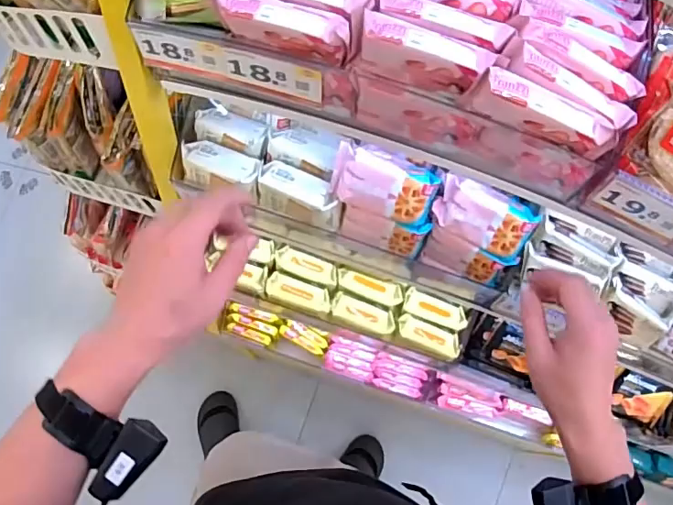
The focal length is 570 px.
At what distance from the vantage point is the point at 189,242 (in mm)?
403

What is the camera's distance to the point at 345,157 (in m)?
0.614

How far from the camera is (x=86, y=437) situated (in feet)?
1.197

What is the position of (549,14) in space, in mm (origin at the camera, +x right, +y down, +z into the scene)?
(175, -203, 416)

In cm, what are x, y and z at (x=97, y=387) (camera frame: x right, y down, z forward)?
(-17.5, 9.4, 37.6)

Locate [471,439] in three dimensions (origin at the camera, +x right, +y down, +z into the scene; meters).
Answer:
(0.411, 0.547, 1.588)

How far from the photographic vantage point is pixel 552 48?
0.393 metres

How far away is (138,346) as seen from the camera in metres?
0.389

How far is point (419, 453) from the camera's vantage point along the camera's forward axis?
153.8cm

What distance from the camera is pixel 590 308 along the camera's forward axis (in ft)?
1.397

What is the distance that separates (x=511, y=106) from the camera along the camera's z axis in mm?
392

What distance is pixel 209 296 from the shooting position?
16.47 inches
